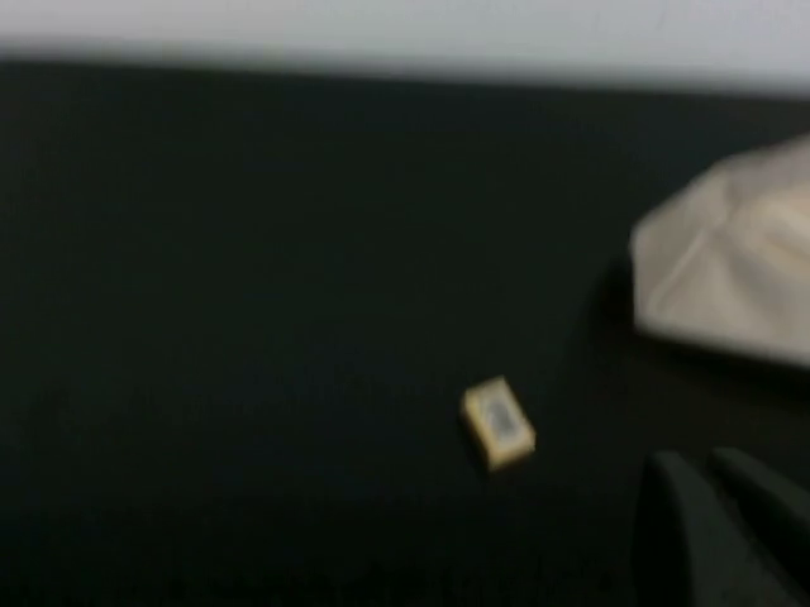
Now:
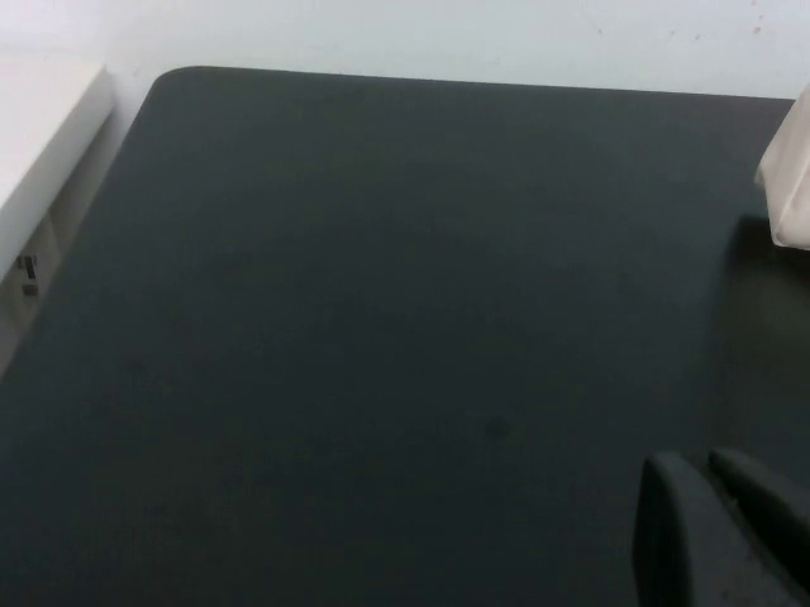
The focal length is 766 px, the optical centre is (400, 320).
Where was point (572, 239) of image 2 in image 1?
[426, 339]
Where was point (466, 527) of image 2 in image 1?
out of view
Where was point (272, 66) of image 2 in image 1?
[97, 42]
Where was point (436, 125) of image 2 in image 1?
[291, 155]
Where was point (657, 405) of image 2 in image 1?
[481, 579]
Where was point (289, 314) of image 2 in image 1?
[109, 490]
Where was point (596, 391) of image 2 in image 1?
[425, 566]
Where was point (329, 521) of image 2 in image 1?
out of view
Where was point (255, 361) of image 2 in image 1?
[71, 567]
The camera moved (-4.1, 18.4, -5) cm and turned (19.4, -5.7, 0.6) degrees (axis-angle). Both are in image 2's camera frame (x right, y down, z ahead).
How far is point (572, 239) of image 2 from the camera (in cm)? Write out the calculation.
Same point in image 1: (426, 339)
Lens distortion: small
With the camera's turn undone = (426, 339) rotated by (-19.4, 5.7, -0.6) degrees = (510, 612)
Disparity in y = 612 - 239 = 373 px
Pixels from centre = 612 - 320 = 292 px
Depth = (focal length * move down - pixels from centre * move ahead) / disparity = (766 * 18.4 - 292 * (-5)) / 373 = (14094.4 - (-1460)) / 373 = 15554.4 / 373 = 41.7 cm
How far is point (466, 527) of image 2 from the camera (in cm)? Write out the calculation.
Same point in image 1: out of view, so can't triangulate
Depth: about 27.3 cm
